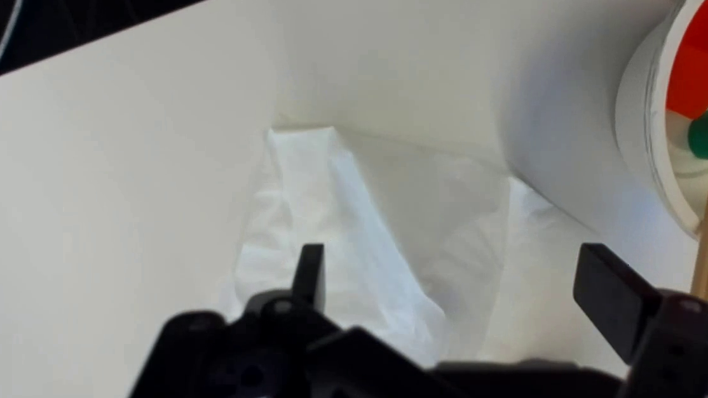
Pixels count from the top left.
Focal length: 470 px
nearest pick (pixel (362,387), pixel (265,266)) = pixel (362,387)
depth reading for pixel (482,324) = 272mm
pixel (489,18) distance from viewpoint = 249mm
Euclidean distance pixel (482,324) to pixel (488,135) = 110mm
pixel (39,350) distance from viewpoint = 228mm
depth reading for pixel (488,135) = 257mm
viewer distance to pixel (402,283) = 258mm
